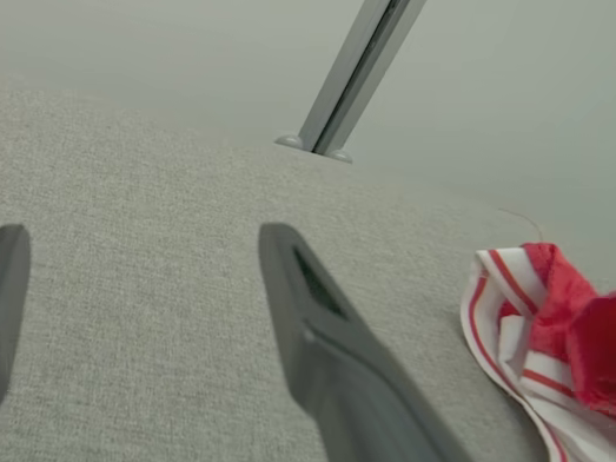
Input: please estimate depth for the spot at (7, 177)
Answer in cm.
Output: 25.8 cm
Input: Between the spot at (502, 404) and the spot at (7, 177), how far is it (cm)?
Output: 24.8 cm
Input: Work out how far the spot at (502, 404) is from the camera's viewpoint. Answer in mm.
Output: 281 mm
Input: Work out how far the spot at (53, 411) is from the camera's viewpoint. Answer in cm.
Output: 17.6 cm
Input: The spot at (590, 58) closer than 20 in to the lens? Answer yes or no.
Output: no
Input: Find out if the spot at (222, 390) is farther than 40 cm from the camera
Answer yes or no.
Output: no
